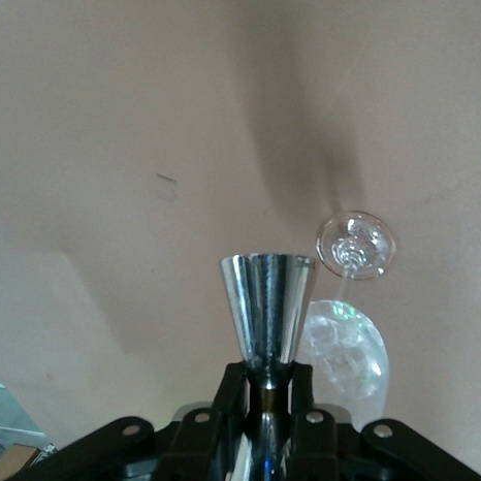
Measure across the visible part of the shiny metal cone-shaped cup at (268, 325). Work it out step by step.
Physical size ≈ 5.0 cm
Edges: (268, 254), (268, 388)
Apparent size = 388 - 254 = 134 px
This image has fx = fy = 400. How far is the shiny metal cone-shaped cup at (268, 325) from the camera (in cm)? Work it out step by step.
Depth = focal length · physical size / apparent size = 400 · 5.0 / 134 = 14.9 cm
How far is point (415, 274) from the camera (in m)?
0.35
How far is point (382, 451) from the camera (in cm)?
10.3
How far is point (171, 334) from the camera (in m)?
0.49
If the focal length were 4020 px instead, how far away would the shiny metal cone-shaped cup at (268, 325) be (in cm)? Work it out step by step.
Depth = focal length · physical size / apparent size = 4020 · 5.0 / 134 = 150.0 cm
